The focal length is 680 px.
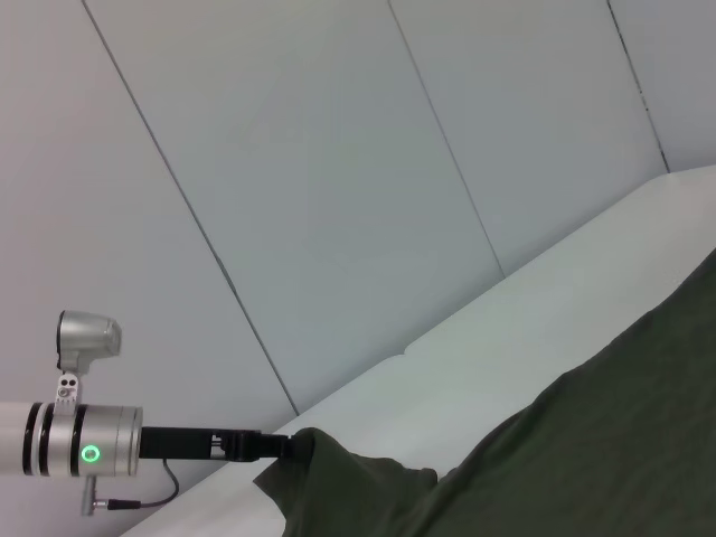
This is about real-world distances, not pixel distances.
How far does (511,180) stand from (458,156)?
0.349 ft

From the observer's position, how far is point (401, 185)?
96.9cm

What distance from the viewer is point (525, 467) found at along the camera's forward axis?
0.517 metres

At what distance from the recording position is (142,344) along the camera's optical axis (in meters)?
0.806

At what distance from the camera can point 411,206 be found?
0.977 metres

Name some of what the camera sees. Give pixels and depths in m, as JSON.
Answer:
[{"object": "pale panelled wall", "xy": [337, 168], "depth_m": 0.922}, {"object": "shirt", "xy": [583, 448], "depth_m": 0.513}]

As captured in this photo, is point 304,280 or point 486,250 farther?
point 486,250

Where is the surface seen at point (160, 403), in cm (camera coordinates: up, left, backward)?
(-15.7, 24.4, -81.5)

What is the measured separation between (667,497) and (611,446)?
0.253 feet

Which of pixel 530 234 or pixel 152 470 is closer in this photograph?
pixel 152 470

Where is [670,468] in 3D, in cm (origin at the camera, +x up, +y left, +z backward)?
(-12.8, -20.0, -44.7)

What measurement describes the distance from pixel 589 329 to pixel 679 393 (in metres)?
0.188

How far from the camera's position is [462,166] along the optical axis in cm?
101.8

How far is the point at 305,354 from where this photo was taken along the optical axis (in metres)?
0.901

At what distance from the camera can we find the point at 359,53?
0.935 meters

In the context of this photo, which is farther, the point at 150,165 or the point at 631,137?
the point at 631,137

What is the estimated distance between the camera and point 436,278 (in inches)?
39.32
